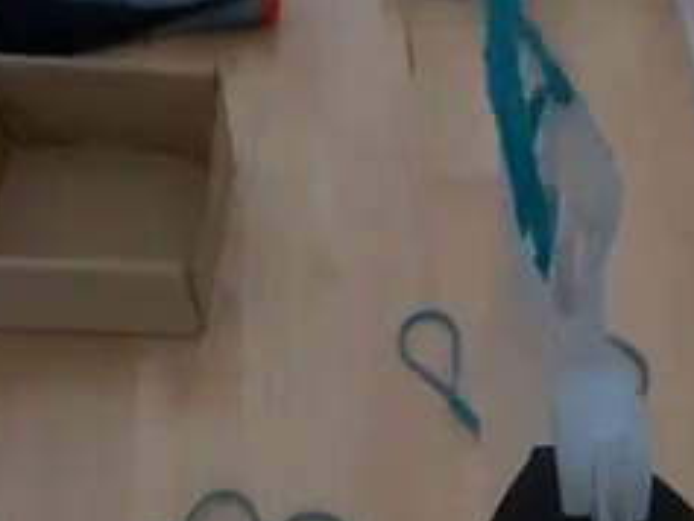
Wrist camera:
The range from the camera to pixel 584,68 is 50.5cm.
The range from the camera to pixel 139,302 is 38.9cm.
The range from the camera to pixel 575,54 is 51.1cm.
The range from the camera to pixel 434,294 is 42.7cm.
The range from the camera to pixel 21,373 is 40.8cm.
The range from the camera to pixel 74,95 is 44.6cm.
